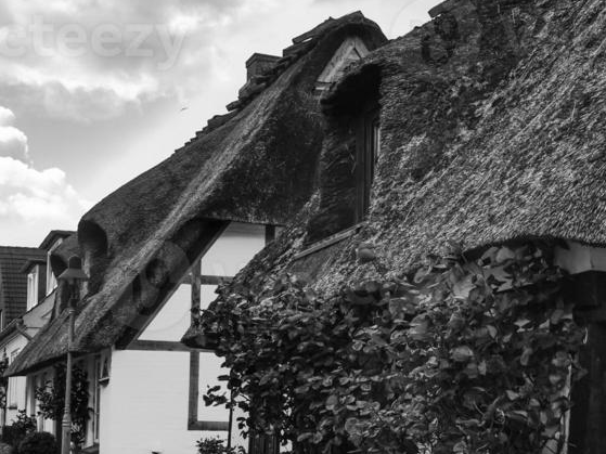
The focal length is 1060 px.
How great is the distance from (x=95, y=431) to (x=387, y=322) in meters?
13.2

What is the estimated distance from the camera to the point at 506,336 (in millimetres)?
5442

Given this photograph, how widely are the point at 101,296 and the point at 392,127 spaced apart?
33.0 feet

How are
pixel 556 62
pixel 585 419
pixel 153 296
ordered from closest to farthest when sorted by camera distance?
1. pixel 585 419
2. pixel 556 62
3. pixel 153 296

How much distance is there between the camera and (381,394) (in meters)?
6.89

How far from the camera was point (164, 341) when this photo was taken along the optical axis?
1681 cm

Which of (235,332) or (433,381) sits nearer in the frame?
(433,381)

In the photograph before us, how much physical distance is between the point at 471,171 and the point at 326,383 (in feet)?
6.10

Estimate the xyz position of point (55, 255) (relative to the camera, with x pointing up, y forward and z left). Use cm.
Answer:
(-68, 2508, 558)

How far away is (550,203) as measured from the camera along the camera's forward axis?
5.60m

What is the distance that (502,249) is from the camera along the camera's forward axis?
5.81 m

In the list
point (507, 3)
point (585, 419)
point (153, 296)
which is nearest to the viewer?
point (585, 419)

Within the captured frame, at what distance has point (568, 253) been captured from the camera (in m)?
5.62

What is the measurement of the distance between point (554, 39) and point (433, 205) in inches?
83.2

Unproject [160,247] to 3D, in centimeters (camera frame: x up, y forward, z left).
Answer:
(-33, 1637, 211)

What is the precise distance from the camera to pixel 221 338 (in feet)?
32.0

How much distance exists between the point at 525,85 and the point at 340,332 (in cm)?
250

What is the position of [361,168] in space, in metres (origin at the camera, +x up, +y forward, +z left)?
(0.59, 10.88, -0.60)

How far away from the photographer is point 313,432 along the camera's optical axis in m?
8.03

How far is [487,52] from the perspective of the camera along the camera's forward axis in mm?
9774

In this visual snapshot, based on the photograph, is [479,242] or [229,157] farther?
[229,157]

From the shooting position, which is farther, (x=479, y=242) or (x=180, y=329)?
(x=180, y=329)

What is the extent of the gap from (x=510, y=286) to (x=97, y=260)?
1559cm
